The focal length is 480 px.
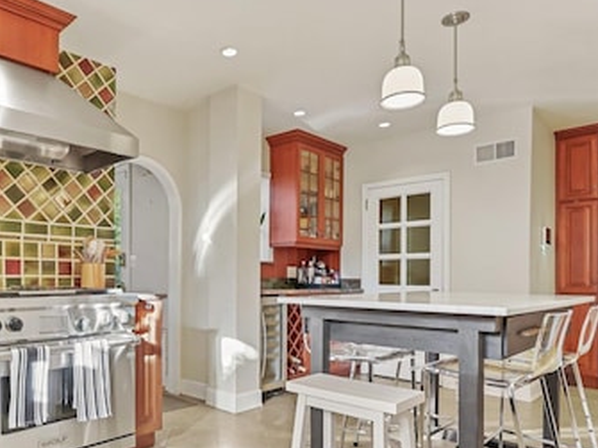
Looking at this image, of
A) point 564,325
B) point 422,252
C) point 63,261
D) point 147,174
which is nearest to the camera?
point 564,325

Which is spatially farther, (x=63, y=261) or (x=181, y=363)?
(x=181, y=363)

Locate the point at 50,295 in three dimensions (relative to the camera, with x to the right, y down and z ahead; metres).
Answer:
(-1.23, 0.35, 2.15)

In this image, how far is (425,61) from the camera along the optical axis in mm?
3628

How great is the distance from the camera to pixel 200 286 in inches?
150

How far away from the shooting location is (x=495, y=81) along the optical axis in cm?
403

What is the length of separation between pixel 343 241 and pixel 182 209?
2.21m

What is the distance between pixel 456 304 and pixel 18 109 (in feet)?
6.93

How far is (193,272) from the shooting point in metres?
3.87

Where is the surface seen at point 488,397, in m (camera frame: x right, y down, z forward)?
(1.55, 1.48, 4.23)

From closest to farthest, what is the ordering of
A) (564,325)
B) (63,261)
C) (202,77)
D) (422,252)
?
(564,325) → (63,261) → (202,77) → (422,252)

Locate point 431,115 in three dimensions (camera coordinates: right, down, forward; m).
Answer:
(1.14, -0.95, 4.79)

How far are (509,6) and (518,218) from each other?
2054mm

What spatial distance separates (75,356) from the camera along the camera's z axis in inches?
84.2

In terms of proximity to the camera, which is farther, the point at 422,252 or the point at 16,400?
the point at 422,252

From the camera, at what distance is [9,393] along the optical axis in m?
1.90

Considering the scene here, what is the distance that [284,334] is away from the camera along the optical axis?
13.8 ft

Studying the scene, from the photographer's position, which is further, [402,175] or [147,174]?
[402,175]

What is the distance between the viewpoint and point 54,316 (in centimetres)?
209

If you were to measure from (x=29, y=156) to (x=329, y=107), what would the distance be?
258 cm

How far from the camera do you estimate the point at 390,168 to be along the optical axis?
5397 millimetres

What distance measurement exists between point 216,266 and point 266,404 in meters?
1.21

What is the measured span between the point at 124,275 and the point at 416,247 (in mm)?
2967
